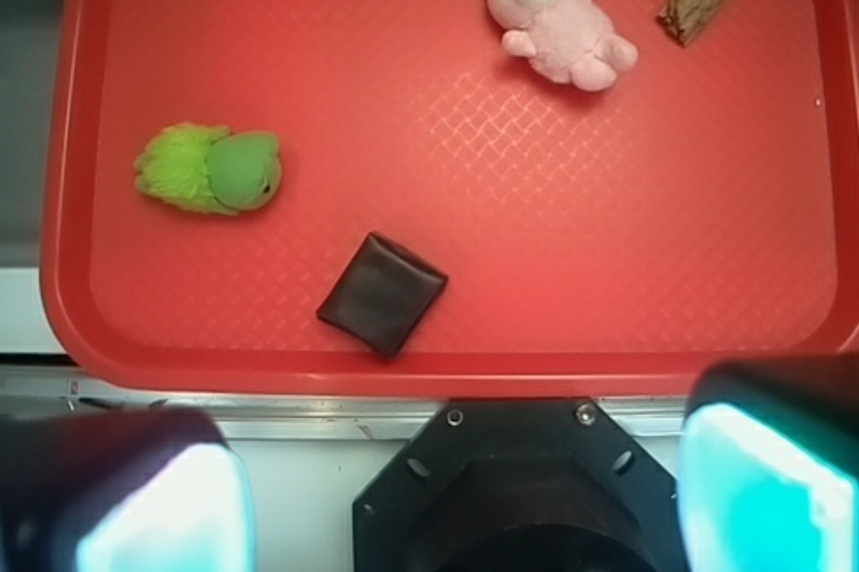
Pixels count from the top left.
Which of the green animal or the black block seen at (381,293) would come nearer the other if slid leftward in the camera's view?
the black block
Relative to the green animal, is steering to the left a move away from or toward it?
toward
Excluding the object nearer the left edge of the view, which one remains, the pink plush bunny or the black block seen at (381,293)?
the pink plush bunny
